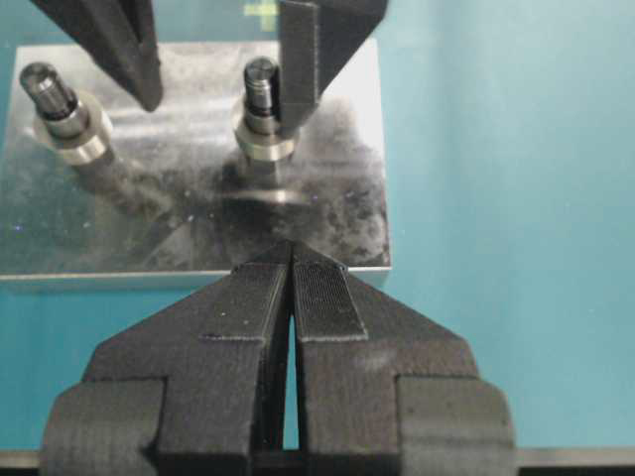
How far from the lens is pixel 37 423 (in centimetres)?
23.3

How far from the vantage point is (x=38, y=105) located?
0.200 meters

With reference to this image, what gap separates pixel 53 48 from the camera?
0.854 ft

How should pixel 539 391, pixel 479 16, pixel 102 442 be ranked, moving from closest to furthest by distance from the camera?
pixel 102 442
pixel 539 391
pixel 479 16

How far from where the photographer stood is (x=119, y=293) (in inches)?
9.81

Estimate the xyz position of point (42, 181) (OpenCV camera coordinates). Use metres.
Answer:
(-0.101, -0.020, 0.241)

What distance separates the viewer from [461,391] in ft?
0.255

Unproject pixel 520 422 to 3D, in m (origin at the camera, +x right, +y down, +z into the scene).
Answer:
(0.079, 0.070, 0.233)

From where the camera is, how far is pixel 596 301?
247mm

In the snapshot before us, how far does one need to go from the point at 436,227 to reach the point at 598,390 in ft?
0.284

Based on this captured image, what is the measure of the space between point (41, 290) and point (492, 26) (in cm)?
22.6

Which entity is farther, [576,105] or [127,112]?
[576,105]

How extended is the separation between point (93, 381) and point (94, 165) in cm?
17.1

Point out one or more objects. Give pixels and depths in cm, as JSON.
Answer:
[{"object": "tabletop", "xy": [496, 197], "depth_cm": 26.1}]

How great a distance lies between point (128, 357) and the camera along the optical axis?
8.3cm

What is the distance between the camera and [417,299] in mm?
248

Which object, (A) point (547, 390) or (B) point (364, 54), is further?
(B) point (364, 54)

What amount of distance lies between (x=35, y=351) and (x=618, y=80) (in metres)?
0.271
